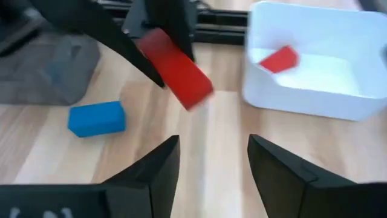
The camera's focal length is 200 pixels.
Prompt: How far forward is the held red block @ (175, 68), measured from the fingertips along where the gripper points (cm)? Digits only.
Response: 5

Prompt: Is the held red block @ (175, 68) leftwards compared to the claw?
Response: Yep

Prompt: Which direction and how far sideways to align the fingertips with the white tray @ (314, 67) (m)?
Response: 0.19 right

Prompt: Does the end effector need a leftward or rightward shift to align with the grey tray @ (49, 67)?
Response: left

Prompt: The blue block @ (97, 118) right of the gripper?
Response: Nope

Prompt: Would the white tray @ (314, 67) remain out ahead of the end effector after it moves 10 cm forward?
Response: Yep

